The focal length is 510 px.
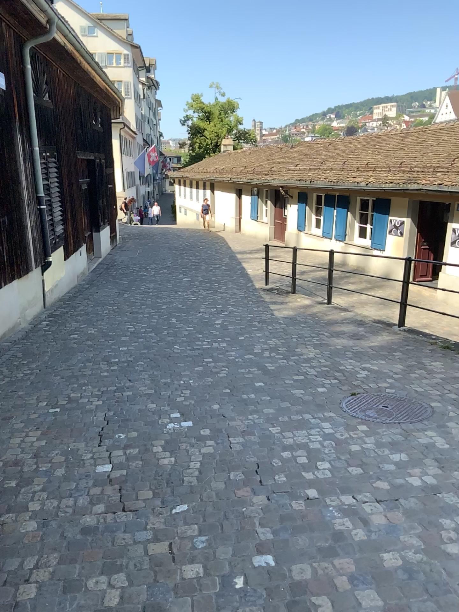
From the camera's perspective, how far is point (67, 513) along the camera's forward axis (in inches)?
109

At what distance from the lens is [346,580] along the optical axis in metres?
2.19

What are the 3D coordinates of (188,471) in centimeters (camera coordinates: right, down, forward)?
(-26, 105, 321)

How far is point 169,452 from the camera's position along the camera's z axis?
3.48 m

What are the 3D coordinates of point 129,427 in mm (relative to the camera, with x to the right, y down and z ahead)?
(-773, 944, 3895)

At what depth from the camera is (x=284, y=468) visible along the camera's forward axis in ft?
10.5

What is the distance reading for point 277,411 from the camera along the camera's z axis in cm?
414

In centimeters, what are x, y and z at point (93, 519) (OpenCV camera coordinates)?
(-73, 114, 272)

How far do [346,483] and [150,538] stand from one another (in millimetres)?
1177

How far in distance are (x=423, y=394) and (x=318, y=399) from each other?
91 centimetres

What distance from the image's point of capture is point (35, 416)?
4.19 m

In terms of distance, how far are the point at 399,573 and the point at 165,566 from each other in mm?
1041

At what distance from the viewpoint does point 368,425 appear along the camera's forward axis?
3814mm

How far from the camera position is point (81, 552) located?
245cm

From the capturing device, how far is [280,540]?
2480 mm
